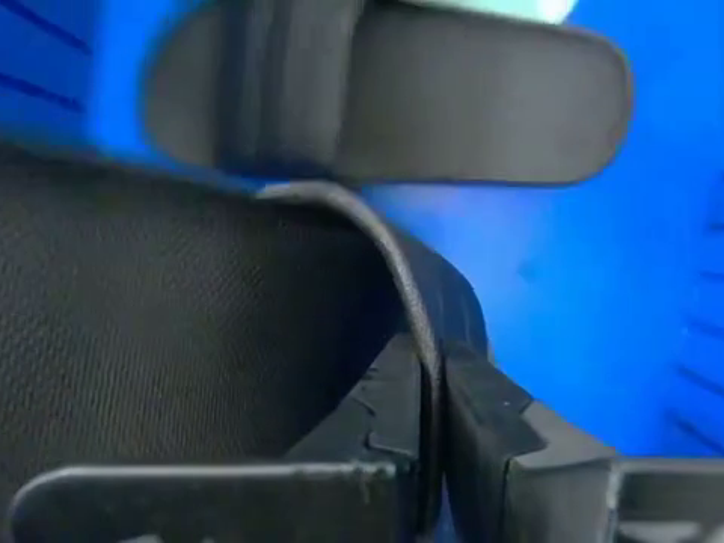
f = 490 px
<question>Depth to the surface at (42, 110), please. I need it in millimetres. A rough figure will do. Leave out the unit.</question>
<answer>249</answer>
<question>distance from camera to the surface at (558, 362) in millimetres? A rough figure will do. Leave out the unit.</question>
<answer>317</answer>
<question>Is the surface at (509, 101) less than 120 millimeters from the camera?</question>
<answer>no</answer>
<question>What's the depth to the surface at (681, 44) in millimetres? A rough figure will do. Leave out the unit.</question>
<answer>286</answer>
<question>Distance, the surface at (681, 44) to the surface at (558, 362) in millimetres? A rough figure will do. Leave out the unit.</question>
<answer>212</answer>
